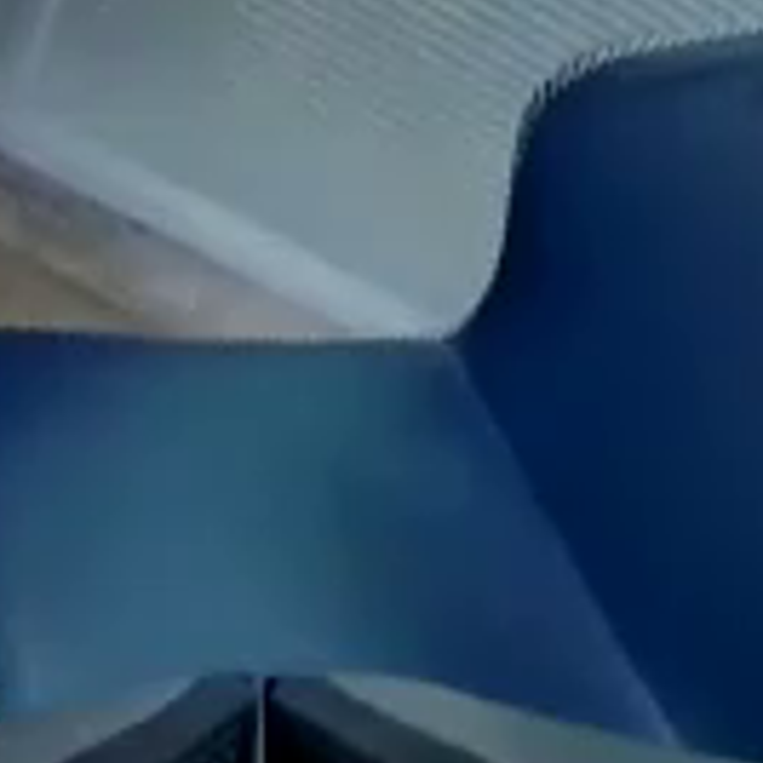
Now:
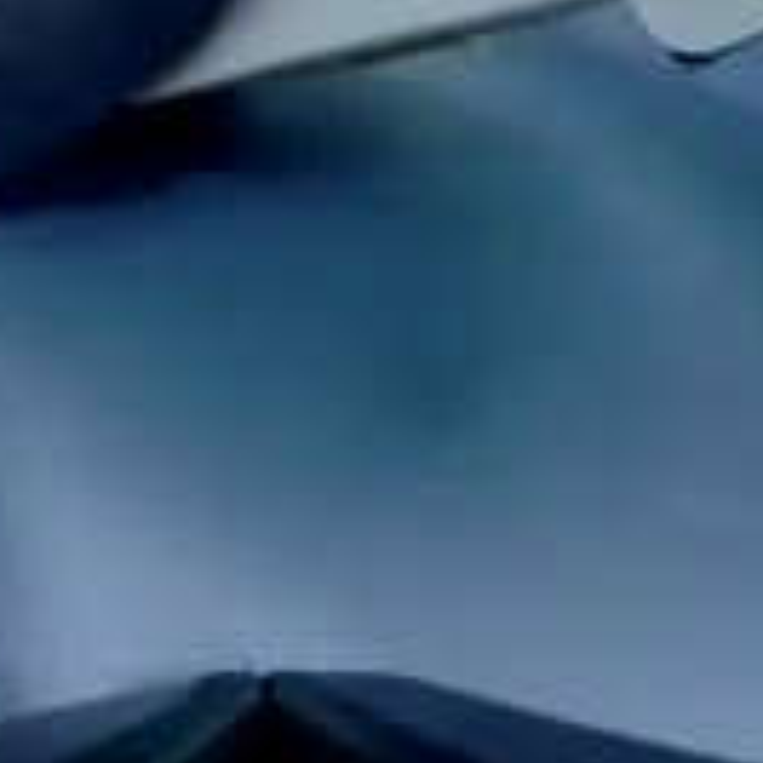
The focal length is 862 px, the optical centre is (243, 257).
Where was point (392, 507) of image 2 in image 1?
hidden
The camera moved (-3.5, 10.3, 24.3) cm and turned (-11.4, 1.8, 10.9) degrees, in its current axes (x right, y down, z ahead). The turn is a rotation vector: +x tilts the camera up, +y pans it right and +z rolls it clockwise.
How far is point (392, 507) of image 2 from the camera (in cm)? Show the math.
Same point in image 1: hidden, so can't triangulate
Depth ≈ 13.1 cm
